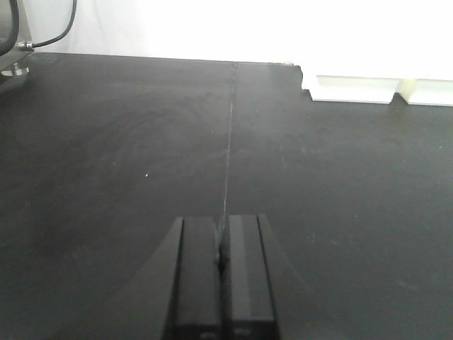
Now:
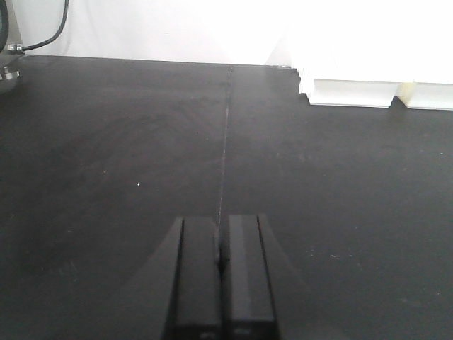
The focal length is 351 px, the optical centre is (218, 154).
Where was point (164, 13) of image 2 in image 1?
[170, 11]
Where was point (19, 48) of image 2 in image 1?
[29, 45]
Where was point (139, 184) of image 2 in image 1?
[146, 175]
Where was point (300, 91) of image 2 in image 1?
[303, 87]
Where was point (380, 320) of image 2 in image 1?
[378, 301]
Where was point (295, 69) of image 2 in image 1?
[298, 66]
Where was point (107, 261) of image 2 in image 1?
[118, 245]
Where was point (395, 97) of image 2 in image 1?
[396, 93]
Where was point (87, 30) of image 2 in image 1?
[94, 28]
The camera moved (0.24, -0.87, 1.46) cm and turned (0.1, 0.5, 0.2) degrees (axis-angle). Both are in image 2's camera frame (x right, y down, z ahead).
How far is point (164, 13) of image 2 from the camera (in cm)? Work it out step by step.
In image 1: (170, 11)
Lens distortion: small
With the camera's turn undone = (170, 11) rotated by (-0.1, -0.5, -0.2) degrees = (166, 12)
Disparity in x = 166 − 164 = 2 px, too small to triangulate
Depth ≈ 71.7 cm
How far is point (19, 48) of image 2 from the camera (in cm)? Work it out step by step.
In image 1: (29, 45)
Lens distortion: small
With the camera's turn undone = (29, 45) rotated by (-0.1, -0.5, -0.2) degrees = (25, 46)
Disparity in x = 25 − 19 = 6 px, too small to triangulate
Depth ≈ 65.2 cm
